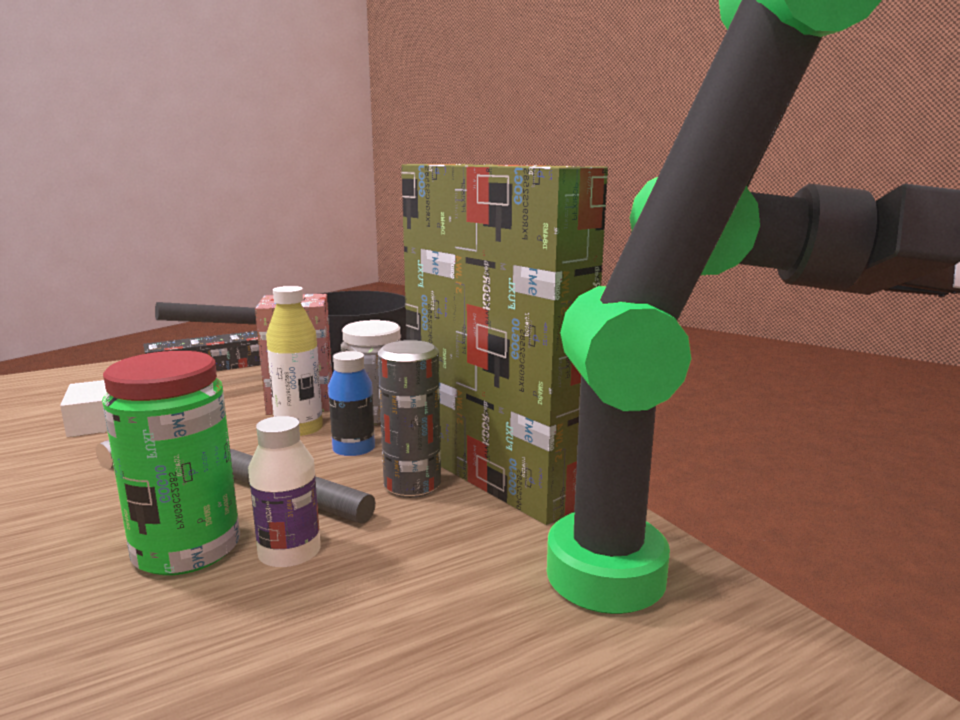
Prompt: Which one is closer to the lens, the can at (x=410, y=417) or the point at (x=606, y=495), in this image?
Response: I'd say the point at (x=606, y=495).

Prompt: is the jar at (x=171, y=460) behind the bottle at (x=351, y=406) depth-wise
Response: no

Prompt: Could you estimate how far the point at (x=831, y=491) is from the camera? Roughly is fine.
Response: Its depth is about 191 cm.

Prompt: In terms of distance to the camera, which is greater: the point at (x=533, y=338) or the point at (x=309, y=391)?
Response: The point at (x=309, y=391) is farther.

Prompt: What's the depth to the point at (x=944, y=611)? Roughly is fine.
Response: That's 141 cm.

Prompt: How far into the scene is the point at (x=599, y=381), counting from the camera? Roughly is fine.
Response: The camera is 40 cm from the point at (x=599, y=381).

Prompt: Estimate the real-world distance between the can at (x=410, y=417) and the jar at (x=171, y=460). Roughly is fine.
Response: roughly 19 cm

